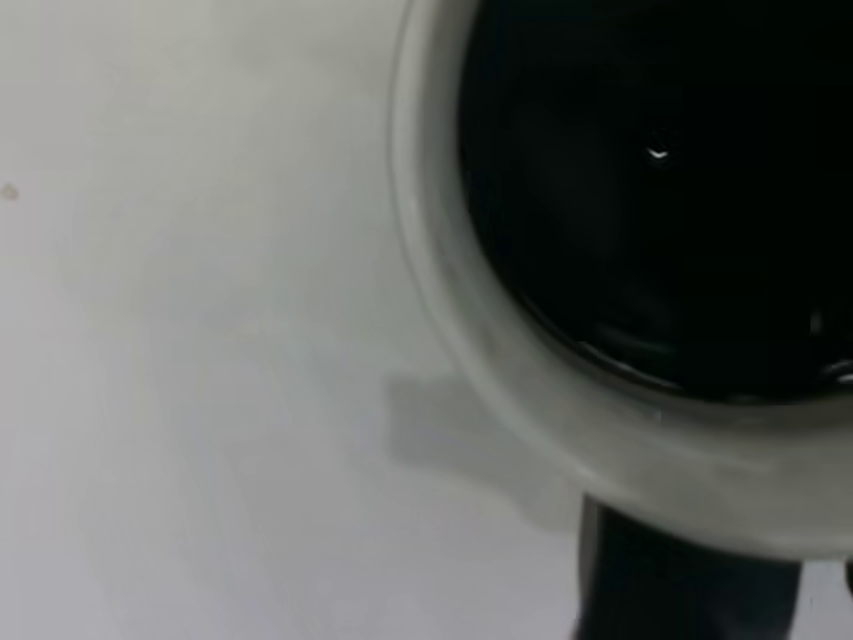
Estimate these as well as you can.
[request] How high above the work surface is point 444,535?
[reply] Approx. 0 millimetres
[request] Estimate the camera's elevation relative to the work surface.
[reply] Approx. 185 millimetres
